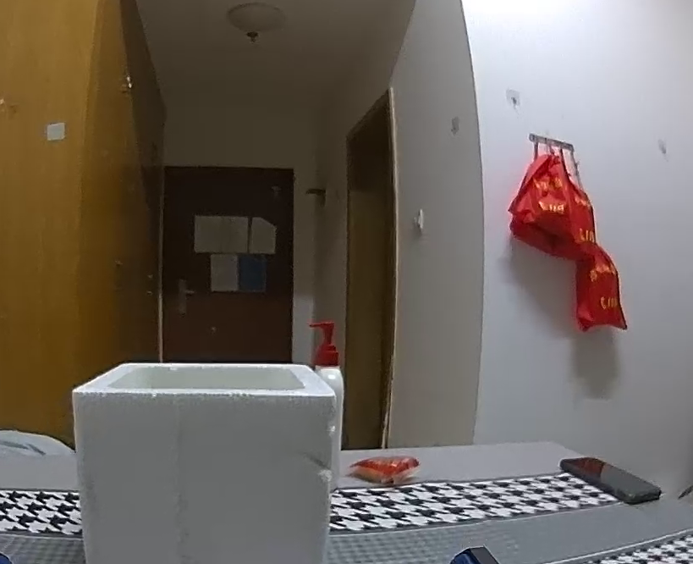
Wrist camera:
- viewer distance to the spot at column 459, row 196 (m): 1.9
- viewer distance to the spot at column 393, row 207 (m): 2.5
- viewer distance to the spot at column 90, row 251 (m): 1.6
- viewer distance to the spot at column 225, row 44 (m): 3.0
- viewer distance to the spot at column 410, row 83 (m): 2.3
